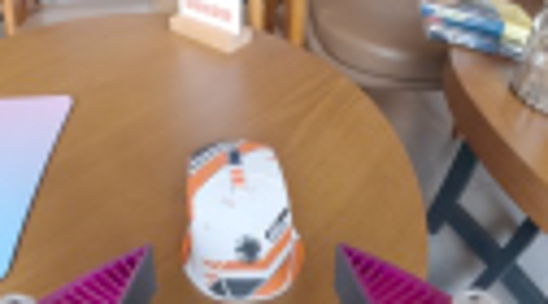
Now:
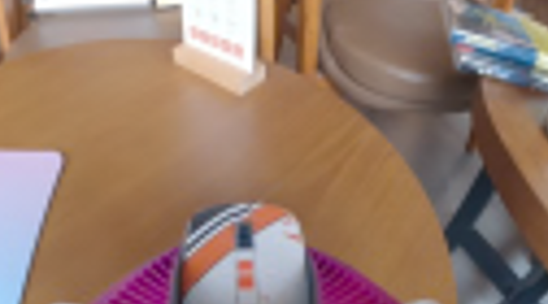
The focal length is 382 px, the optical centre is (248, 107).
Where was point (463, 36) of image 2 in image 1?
[433, 10]
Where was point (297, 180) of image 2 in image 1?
[277, 114]
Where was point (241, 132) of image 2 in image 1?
[229, 80]
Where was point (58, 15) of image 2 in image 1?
[62, 3]
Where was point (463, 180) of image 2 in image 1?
[447, 159]
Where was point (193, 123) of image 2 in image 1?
[187, 74]
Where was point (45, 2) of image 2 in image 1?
out of view
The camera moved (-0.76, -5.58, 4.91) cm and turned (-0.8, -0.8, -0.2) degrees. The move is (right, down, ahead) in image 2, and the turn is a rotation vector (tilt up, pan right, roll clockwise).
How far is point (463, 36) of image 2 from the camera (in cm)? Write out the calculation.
In image 1: (433, 10)
Lens distortion: too large to triangulate
Depth by eye ≈ 43.6 cm
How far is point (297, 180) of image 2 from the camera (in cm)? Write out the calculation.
In image 1: (277, 114)
Lens distortion: small
Without the rotation = (277, 114) rotated by (0.8, 0.8, 0.2) degrees = (282, 109)
Disparity in y = 109 - 180 = -71 px
Pixels from centre = 109 - 107 = 2 px
Depth = (focal length × move down - pixels from centre × move ahead) / disparity = (382 × (-5.58) - 2 × 4.91) / (-71) = (-2131.56 - 9.82) / (-71) = -2141.38 / (-71) = 30.2 cm
